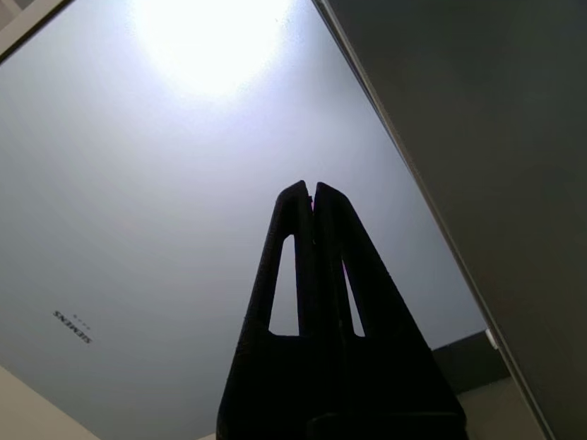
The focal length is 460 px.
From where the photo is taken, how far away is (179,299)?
0.631 meters

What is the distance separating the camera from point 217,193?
0.542m

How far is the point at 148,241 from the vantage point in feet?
1.905

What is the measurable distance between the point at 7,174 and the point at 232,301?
1.068 feet

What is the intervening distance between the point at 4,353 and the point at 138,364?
0.213 m

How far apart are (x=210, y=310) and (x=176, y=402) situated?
22.1cm

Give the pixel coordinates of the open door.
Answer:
(561,169)

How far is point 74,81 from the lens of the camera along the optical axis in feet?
1.556

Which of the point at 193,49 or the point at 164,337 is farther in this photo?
the point at 164,337

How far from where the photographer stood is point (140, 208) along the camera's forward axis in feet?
1.820

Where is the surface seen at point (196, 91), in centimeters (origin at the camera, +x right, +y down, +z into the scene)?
(-10.3, -13.7, 47.7)

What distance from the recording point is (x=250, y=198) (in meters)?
0.542

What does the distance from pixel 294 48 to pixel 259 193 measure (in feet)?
0.555

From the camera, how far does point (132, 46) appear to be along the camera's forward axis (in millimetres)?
455

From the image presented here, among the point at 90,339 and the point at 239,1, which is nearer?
the point at 239,1

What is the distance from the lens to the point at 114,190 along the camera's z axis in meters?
0.542

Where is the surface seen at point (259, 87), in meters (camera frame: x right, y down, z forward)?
(-0.036, -0.139, 0.473)
